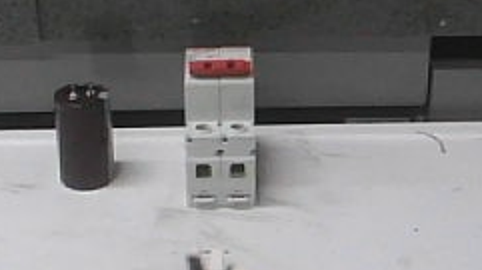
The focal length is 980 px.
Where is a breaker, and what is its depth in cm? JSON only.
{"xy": [217, 71], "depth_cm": 49.4}
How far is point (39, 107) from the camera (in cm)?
60.0
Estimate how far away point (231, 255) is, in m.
0.47
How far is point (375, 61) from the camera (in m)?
0.57
